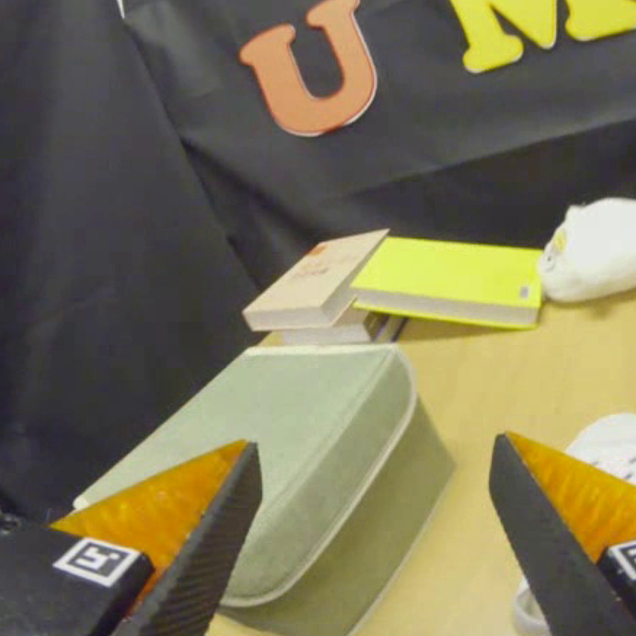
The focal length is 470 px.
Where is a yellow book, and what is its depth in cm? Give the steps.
Pixel: (427, 278)
Opposite edges: (358, 273), (541, 290)
Apparent size = sqrt((541 - 358)^2 + (290 - 273)^2) = 184 px
Real size ≈ 24.8 cm
Distance = focal length * real size / apparent size = 470 * 24.8 / 184 = 63.3 cm
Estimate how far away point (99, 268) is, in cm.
93.2
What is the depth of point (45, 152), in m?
0.863
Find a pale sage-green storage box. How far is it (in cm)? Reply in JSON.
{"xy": [323, 402], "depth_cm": 31.6}
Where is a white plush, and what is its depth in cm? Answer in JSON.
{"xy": [607, 249], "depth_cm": 53.3}
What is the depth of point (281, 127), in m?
1.014
